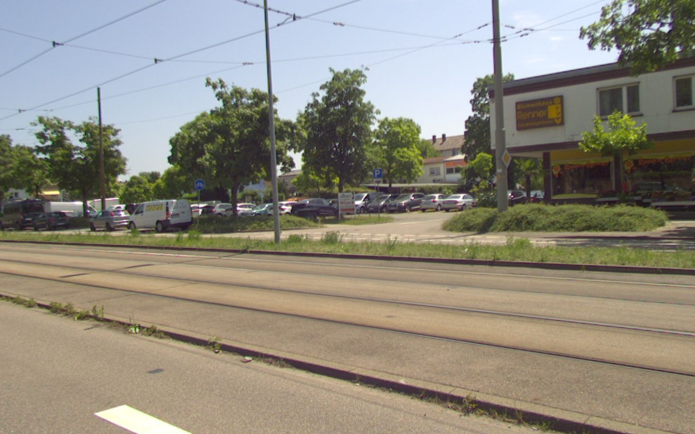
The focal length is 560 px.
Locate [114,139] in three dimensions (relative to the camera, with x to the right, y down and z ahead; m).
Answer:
(-21.10, -6.84, 49.93)

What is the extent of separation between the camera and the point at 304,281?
10613mm

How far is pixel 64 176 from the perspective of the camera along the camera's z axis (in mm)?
45389

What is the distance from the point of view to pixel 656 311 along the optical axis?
6695mm

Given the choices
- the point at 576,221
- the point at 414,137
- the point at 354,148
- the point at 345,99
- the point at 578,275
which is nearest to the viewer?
the point at 578,275

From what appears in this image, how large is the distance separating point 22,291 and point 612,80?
82.2ft

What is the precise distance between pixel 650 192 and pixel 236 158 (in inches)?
886

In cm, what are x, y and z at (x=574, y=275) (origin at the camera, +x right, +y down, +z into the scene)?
(391, 98, 970)

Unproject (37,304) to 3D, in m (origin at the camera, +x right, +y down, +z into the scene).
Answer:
(-5.26, 1.43, 9.36)

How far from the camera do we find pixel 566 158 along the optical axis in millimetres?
29346

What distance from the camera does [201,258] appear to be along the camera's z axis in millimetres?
16084

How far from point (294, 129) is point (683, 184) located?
20021 millimetres

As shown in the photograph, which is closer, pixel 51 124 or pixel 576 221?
pixel 576 221

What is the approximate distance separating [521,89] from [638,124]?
584 cm

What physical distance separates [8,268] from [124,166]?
3253cm

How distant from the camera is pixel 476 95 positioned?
5688cm

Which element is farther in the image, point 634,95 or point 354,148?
point 354,148

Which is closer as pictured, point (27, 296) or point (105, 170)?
point (27, 296)

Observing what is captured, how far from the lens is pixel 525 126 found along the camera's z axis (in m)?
28.5

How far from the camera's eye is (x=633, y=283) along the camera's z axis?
8.76 meters

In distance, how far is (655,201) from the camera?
22876 millimetres

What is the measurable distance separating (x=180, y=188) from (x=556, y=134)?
50217 mm

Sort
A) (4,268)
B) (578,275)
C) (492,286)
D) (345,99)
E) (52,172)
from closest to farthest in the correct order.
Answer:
(492,286) → (578,275) → (4,268) → (345,99) → (52,172)
